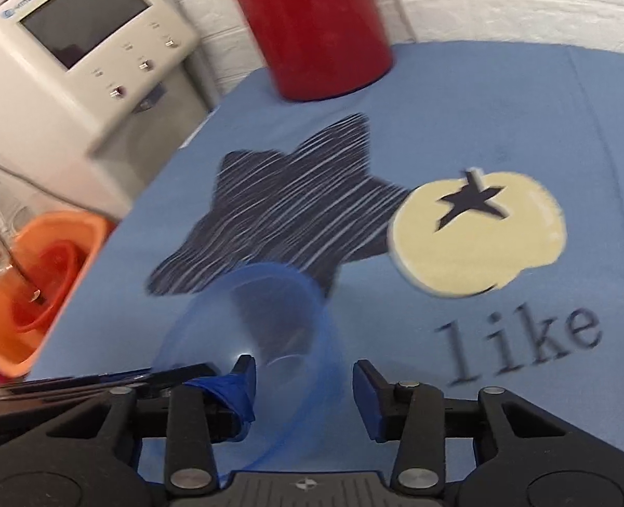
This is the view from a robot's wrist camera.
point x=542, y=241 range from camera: 0.197 metres
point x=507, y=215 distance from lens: 0.216 metres
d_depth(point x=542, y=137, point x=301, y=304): 0.062 metres
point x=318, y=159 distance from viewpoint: 0.310 metres
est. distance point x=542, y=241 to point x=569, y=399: 0.094 metres
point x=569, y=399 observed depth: 0.141 metres
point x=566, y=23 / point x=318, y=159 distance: 0.332 metres
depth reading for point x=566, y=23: 0.306 metres
